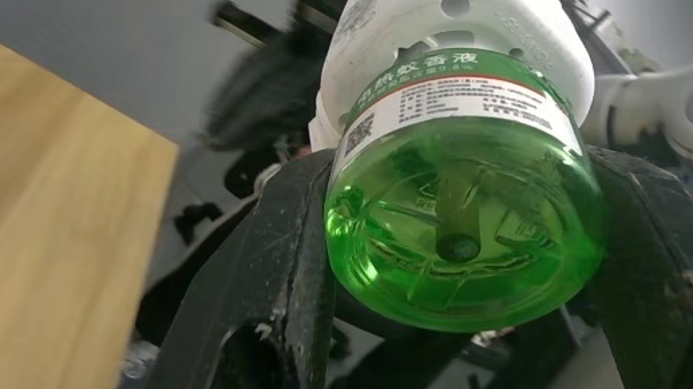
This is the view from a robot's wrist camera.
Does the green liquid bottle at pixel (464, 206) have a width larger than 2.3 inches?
no
